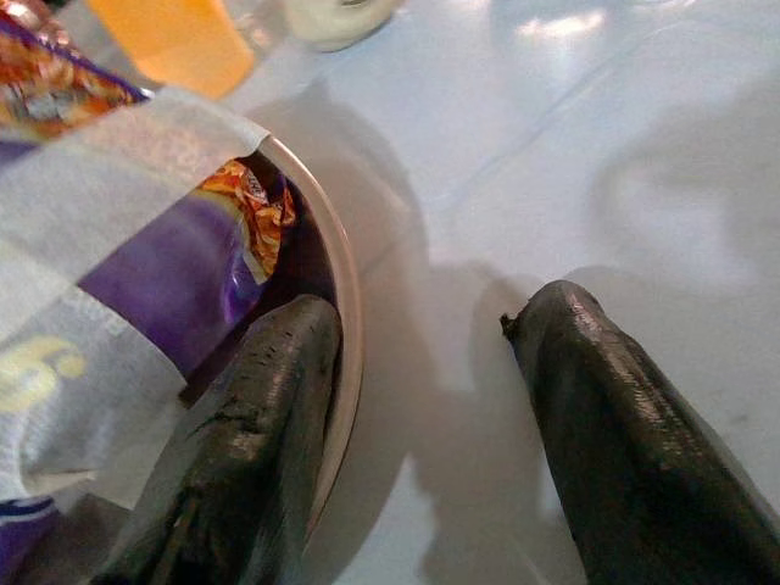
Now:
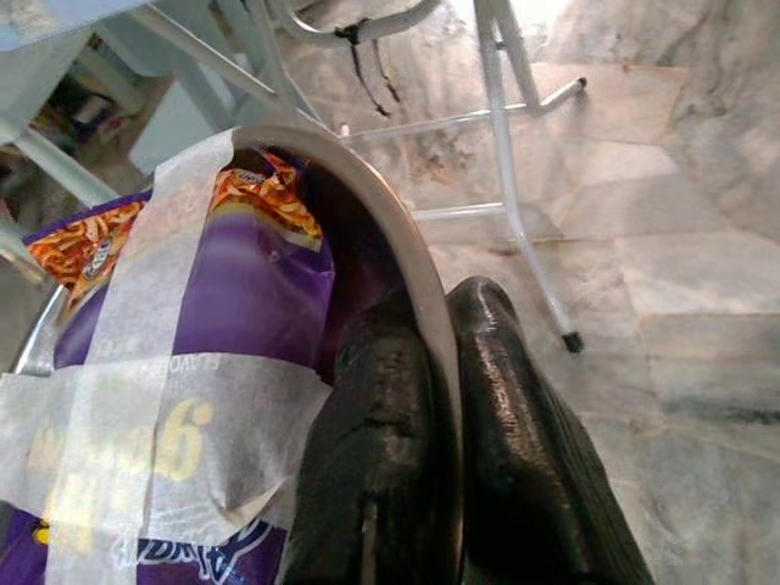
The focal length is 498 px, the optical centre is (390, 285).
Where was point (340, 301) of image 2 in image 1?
moved
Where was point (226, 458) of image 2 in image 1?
moved
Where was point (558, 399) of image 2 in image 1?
on the gripper
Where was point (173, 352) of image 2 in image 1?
moved
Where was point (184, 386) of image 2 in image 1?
moved
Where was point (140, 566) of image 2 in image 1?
out of view
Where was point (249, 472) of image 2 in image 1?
moved
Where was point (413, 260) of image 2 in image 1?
moved
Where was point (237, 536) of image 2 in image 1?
moved
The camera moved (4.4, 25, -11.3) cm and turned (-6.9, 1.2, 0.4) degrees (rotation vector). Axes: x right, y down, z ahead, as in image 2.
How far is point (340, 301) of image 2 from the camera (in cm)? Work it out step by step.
Match in image 1: it moved, so can't triangulate
Depth by eye ≈ 11.6 cm
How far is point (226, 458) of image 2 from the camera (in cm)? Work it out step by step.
Match in image 1: it moved, so can't triangulate
Depth by eye ≈ 8.5 cm
